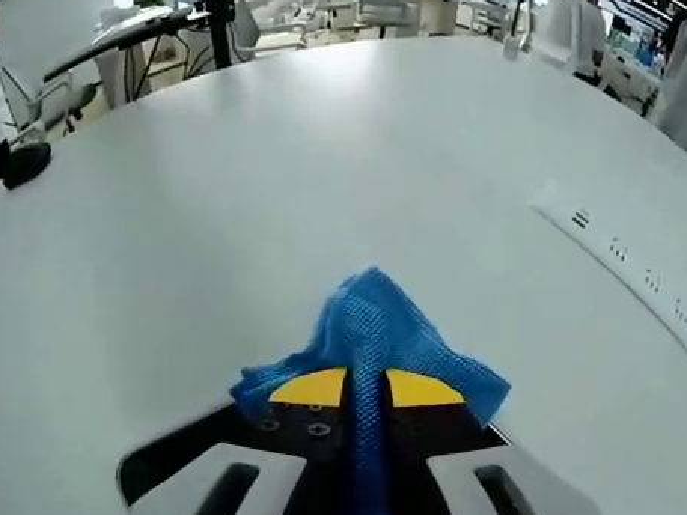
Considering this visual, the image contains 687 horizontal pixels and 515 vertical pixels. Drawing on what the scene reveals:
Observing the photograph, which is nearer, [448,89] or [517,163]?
[517,163]

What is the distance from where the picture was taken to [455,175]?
0.793 ft

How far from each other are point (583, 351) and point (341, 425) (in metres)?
0.156

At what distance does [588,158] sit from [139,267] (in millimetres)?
450

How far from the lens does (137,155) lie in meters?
0.262

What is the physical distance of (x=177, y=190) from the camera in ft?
0.741

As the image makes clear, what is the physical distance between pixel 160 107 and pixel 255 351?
0.363m

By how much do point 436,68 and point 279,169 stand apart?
1.172ft

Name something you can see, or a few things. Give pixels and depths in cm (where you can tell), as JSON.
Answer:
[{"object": "dark mirror", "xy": [174, 451]}, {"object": "blue cloth", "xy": [369, 350], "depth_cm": 11.7}]

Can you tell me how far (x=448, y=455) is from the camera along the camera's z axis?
0.209 ft

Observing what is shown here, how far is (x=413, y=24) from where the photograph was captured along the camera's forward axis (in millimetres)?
2506

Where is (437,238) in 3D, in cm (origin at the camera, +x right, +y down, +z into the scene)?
(6.1, -1.2, 19.8)

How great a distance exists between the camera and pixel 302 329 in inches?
6.24

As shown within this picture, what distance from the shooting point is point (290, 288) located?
0.570 ft

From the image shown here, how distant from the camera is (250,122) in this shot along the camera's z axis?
0.964 feet

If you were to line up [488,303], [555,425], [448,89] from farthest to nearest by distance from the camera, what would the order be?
[448,89] → [488,303] → [555,425]

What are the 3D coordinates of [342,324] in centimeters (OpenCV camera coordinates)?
(0.0, 2.6, 12.3)

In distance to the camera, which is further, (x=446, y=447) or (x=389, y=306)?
(x=389, y=306)
